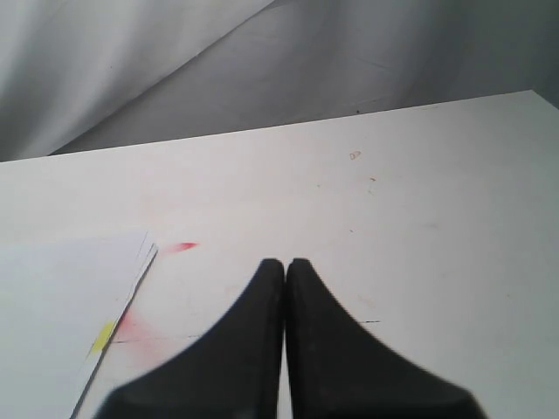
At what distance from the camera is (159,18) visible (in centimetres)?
86.9

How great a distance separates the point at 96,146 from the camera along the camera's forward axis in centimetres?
103.4

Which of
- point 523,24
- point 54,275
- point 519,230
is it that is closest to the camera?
point 519,230

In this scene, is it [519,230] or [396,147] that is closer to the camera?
[519,230]

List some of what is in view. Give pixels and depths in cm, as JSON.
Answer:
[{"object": "paper", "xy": [60, 296], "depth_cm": 41.5}]

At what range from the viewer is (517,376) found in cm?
27.8

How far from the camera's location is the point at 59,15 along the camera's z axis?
2.806 feet

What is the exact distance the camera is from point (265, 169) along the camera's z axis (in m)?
0.573

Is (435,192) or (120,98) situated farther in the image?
(120,98)

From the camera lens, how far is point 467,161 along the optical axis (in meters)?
0.506

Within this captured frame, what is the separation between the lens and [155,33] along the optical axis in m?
0.884

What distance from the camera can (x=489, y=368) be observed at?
0.286m

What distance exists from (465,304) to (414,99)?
0.707 metres

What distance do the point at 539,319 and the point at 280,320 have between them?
0.964 ft

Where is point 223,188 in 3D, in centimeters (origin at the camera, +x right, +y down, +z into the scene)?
(-7.1, -0.4, 54.9)

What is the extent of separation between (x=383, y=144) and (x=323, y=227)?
19.2 cm

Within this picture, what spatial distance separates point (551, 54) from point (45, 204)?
0.971 meters

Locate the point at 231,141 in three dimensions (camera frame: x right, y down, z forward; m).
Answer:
(-0.074, -0.077, 0.668)
